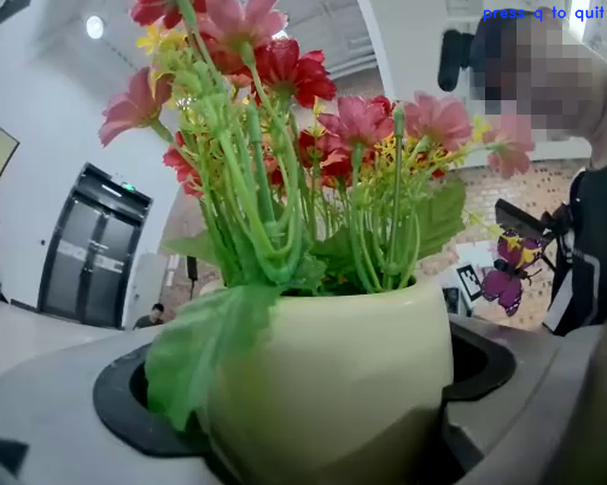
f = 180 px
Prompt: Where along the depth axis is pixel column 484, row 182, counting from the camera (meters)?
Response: It's 1.21 meters away.

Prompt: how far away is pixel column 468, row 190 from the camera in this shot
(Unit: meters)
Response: 1.28 meters, roughly.

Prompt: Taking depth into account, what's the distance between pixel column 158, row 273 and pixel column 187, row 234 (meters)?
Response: It comes to 1.11 meters.

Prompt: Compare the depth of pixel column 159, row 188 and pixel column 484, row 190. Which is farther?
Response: It's pixel column 159, row 188.

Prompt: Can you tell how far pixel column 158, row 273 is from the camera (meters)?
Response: It's about 3.36 meters away.

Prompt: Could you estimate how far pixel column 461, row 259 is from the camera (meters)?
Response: It's about 1.18 meters away.

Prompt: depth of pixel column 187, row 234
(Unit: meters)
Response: About 3.36 meters.

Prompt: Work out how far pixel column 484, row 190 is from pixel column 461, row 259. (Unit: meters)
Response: Best guess: 0.74 meters.

